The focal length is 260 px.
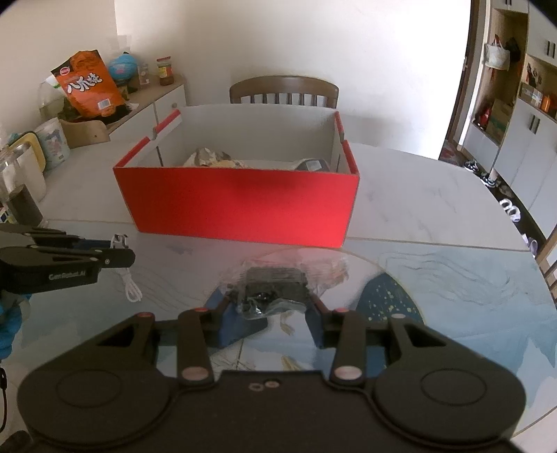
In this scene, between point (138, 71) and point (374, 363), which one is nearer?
point (374, 363)

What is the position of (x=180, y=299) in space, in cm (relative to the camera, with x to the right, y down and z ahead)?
(-10.0, 6.6, 26.4)

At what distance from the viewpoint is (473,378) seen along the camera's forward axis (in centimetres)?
4.4

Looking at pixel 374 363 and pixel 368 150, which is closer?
pixel 374 363

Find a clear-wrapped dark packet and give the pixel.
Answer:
(274,282)

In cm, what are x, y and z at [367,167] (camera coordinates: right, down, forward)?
(17.8, -13.4, 45.2)

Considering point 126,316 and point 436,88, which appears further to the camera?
point 436,88

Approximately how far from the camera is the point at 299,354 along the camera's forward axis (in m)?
0.224

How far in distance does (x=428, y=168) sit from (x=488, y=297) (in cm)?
31.7

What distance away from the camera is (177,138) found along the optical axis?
406mm

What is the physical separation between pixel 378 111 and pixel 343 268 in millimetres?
1033

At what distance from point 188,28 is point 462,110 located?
2.851 metres

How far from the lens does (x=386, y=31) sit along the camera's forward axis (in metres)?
0.735

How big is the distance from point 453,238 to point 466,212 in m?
0.100

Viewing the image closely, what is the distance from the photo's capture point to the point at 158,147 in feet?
1.146

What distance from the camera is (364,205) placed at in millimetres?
374

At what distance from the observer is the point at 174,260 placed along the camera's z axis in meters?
0.301

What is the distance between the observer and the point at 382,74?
0.883m
